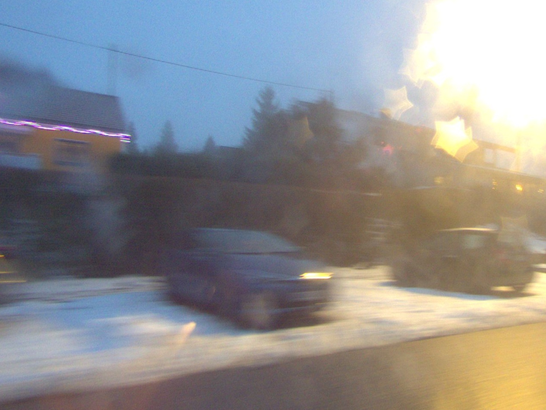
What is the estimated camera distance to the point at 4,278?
18.7 feet

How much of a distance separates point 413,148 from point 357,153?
16884 mm

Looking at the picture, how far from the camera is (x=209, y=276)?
6.66m

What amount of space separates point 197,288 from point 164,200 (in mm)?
3843

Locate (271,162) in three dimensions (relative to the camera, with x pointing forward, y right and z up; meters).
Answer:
(13.32, -0.03, 1.25)

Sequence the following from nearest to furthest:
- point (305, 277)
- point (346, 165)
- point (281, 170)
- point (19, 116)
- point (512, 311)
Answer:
point (305, 277)
point (512, 311)
point (281, 170)
point (346, 165)
point (19, 116)

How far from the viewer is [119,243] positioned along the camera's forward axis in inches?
394

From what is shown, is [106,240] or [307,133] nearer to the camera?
[106,240]

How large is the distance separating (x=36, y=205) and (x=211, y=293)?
4.90 m

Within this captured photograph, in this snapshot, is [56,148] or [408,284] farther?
[56,148]

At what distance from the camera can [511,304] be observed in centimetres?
731

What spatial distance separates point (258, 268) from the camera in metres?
5.98

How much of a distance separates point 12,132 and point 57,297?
1743 centimetres

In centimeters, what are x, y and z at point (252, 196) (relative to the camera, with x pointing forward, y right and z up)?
(1171, -53, 21)

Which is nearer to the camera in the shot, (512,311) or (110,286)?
(512,311)

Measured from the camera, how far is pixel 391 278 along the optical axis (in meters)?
11.7

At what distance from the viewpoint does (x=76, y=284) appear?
928 cm

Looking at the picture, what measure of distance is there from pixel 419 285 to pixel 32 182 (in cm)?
881

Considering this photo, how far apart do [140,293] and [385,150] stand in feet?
87.2

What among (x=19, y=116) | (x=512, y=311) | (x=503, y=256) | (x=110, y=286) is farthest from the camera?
(x=19, y=116)

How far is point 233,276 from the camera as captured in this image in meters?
6.08

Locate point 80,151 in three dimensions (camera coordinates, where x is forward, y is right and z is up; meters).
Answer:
(23.66, -10.22, 2.74)

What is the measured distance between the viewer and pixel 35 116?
2235cm
